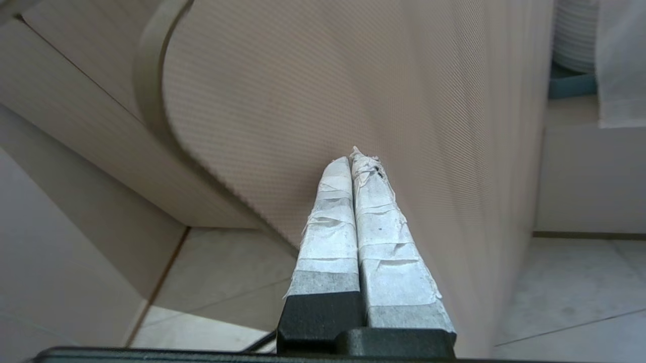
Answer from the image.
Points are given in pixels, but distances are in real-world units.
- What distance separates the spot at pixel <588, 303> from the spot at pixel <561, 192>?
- 26.7 cm
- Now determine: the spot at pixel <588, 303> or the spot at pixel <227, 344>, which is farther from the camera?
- the spot at pixel <227, 344>
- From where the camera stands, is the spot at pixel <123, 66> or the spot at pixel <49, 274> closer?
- the spot at pixel <123, 66>
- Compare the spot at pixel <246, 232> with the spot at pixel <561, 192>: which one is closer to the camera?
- the spot at pixel <561, 192>
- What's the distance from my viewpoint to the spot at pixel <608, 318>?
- 67.6 cm
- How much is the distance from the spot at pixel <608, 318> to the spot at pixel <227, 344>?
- 100.3 cm
